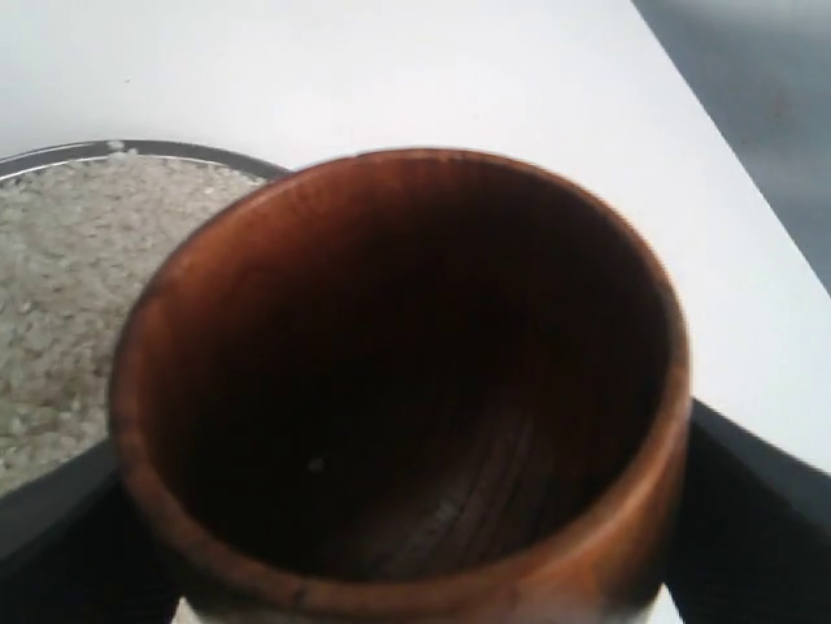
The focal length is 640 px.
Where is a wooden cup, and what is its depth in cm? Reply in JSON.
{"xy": [401, 391], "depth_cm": 13.2}
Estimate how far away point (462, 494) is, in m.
0.125
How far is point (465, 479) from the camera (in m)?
0.127
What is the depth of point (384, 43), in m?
0.359
